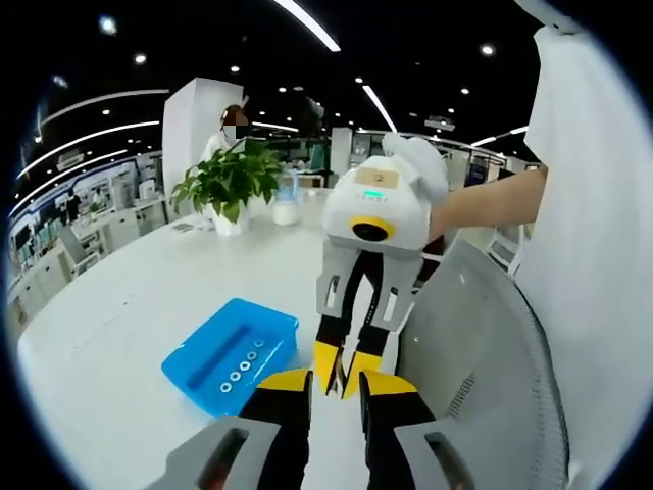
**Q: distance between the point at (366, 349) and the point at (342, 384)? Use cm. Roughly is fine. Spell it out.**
four centimetres

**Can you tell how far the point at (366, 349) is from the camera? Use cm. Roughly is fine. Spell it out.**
sixteen centimetres

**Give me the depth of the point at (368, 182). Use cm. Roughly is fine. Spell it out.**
twelve centimetres

